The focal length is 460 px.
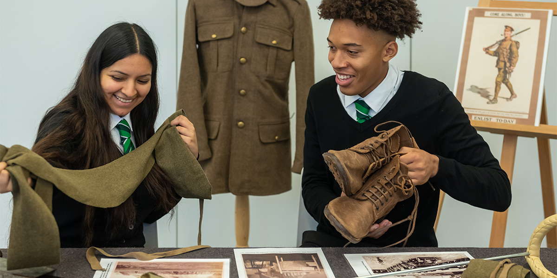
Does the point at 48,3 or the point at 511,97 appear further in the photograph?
the point at 48,3

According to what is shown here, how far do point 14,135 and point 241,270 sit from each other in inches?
83.8

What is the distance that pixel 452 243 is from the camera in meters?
2.92

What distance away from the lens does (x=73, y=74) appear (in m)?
2.60

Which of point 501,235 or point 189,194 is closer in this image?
point 189,194

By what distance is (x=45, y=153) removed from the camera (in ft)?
4.04

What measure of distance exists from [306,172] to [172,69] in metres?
1.34

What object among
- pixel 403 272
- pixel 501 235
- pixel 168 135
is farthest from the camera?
pixel 501 235

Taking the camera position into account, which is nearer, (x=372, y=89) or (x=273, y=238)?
(x=372, y=89)

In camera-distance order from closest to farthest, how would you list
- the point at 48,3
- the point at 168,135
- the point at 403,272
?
the point at 403,272, the point at 168,135, the point at 48,3

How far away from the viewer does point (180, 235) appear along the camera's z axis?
2791mm

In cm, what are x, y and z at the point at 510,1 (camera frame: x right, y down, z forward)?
(104, -62, 206)

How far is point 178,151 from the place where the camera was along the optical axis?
51.9 inches

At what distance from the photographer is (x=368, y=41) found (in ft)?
4.49

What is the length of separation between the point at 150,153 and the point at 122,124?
21cm

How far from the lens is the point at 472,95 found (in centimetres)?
203

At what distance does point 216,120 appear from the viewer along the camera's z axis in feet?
7.19

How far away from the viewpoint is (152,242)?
152 centimetres

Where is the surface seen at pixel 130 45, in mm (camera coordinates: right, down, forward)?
(-432, -273, 1343)

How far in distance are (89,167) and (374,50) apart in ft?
2.95

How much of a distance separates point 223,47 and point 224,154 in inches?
19.9

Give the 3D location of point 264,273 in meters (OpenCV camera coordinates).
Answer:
(-0.03, 0.31, 1.07)

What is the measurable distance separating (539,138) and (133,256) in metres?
1.83
